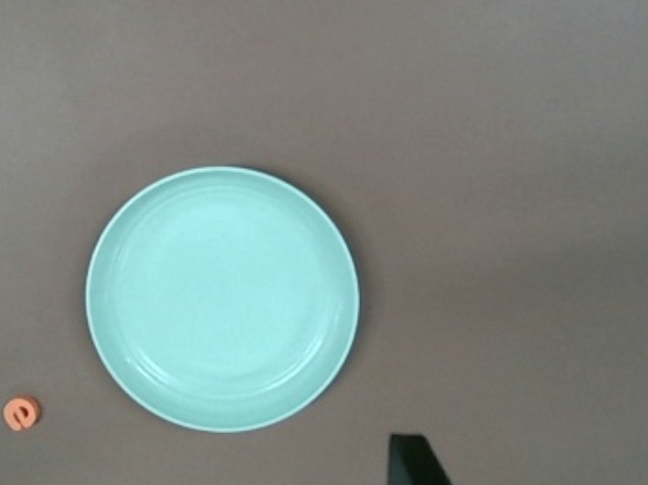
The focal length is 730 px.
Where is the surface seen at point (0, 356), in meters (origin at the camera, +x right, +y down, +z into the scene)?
(-0.252, 0.090, 0.547)

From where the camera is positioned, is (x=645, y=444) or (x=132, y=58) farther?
(x=645, y=444)

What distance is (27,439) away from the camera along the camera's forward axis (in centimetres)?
56.2

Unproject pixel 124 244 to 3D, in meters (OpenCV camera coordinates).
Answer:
(-0.148, 0.002, 0.526)

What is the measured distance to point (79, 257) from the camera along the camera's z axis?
536 mm

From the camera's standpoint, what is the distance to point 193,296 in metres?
0.54

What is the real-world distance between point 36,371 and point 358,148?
0.991 feet

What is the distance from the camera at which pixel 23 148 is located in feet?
1.70

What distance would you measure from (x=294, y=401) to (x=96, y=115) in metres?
0.26

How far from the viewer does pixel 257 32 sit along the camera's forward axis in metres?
0.51

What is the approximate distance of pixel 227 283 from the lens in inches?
21.38

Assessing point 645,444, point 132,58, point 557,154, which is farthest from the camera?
point 645,444

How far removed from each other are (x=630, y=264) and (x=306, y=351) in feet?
0.81

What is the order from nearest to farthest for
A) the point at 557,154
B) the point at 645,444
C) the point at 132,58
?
the point at 132,58, the point at 557,154, the point at 645,444

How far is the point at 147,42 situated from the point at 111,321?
20.9 cm

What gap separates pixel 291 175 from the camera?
534 mm

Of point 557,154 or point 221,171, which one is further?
point 557,154

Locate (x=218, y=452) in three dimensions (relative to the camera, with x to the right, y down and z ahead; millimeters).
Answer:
(-84, 163, 573)

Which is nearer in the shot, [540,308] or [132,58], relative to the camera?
[132,58]

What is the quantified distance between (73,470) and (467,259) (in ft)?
1.14

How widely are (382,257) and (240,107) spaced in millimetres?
153

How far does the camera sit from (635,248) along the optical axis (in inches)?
22.10

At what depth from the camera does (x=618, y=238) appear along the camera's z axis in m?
0.56
